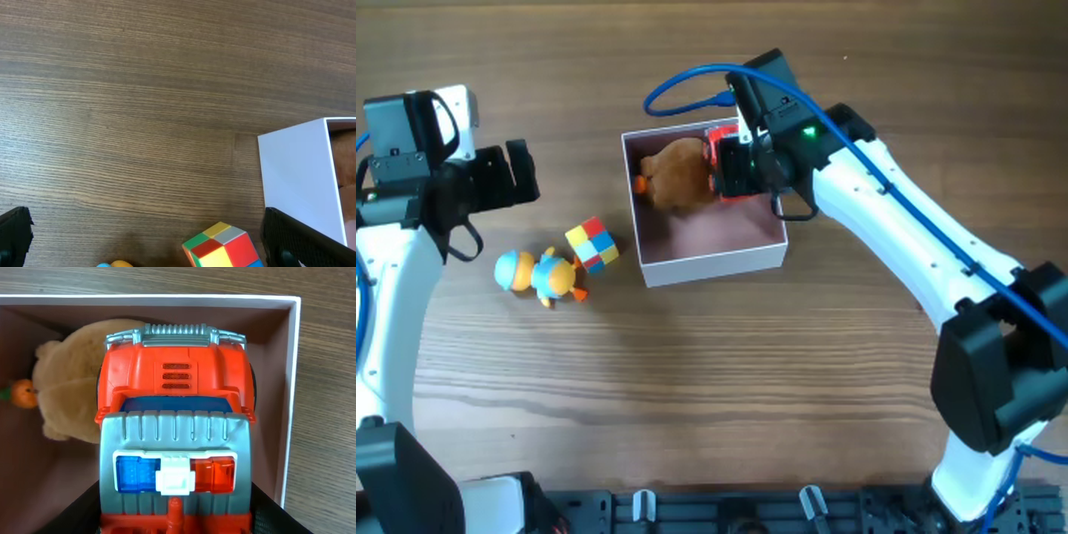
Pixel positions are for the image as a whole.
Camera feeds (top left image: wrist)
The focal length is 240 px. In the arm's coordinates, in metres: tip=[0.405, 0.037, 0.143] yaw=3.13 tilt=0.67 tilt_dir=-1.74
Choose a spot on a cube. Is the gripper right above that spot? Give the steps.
Cube: at (225, 248)
Where the gripper would land: (126, 197)
Gap right in the image ≈ 0.081 m
Gap up in the image ≈ -0.040 m
Image right, in the arm's axes = (cos(yaw), sin(yaw)) = (cos(3.13), sin(3.13)) = (-1.000, 0.012)
Image up, in the arm's axes = (-sin(yaw), cos(yaw)) = (-0.012, -1.000)
Move = gap right × image right + gap up × image up = 0.081 × (-1.000, 0.012) + (-0.040) × (-0.012, -1.000) = (-0.081, 0.041) m
Target = tip + move = (0.405, 0.037) + (-0.081, 0.041) = (0.324, 0.078) m
Length of the move = √((-0.081)² + 0.041²) = 0.091 m
Lined up (within 0.02 m)? 0.091 ≥ 0.02, so no
